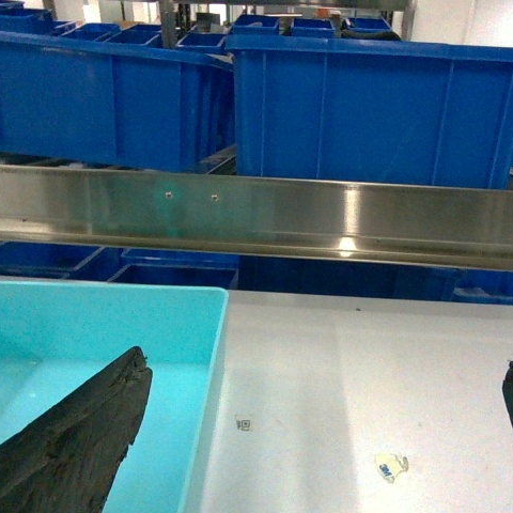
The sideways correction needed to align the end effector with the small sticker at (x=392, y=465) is 8 cm right.
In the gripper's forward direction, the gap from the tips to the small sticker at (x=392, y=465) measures 16 cm.
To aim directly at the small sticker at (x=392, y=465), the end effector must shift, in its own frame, down.
